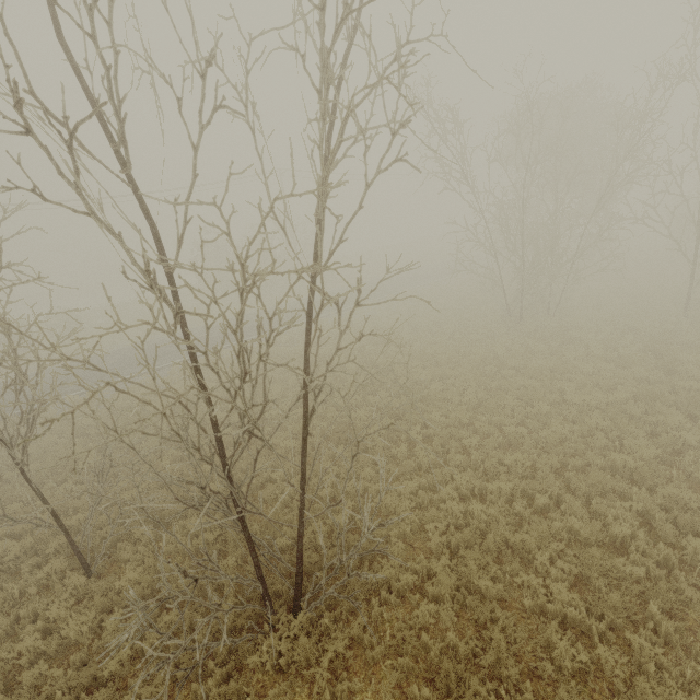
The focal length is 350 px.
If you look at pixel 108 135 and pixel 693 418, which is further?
pixel 693 418

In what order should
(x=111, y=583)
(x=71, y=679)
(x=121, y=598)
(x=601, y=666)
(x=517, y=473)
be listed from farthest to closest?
1. (x=517, y=473)
2. (x=111, y=583)
3. (x=121, y=598)
4. (x=71, y=679)
5. (x=601, y=666)

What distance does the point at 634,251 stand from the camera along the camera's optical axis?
1308 inches

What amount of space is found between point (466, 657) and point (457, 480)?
403cm

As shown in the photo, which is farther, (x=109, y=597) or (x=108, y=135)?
(x=109, y=597)

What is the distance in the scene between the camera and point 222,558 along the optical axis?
817 cm

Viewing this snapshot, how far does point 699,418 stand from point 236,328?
44.1 ft

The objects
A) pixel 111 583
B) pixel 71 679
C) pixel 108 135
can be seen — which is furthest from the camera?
pixel 111 583

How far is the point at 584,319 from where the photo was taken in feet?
60.2

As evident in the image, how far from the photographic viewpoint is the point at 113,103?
407 centimetres

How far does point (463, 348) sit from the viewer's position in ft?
56.4

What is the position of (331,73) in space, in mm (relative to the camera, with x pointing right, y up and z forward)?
(-249, 3807, 4824)

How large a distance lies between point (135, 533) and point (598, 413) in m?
13.6

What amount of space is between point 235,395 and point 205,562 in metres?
5.55

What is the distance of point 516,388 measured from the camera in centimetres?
1334

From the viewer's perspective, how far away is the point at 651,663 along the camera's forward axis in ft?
17.4

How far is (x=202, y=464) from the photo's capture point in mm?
11797

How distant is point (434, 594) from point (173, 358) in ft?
64.7

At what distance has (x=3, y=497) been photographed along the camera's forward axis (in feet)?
35.2

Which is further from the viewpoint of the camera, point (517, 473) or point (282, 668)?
point (517, 473)

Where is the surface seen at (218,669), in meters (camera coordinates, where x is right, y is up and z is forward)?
(-2.32, -5.62, 6.15)
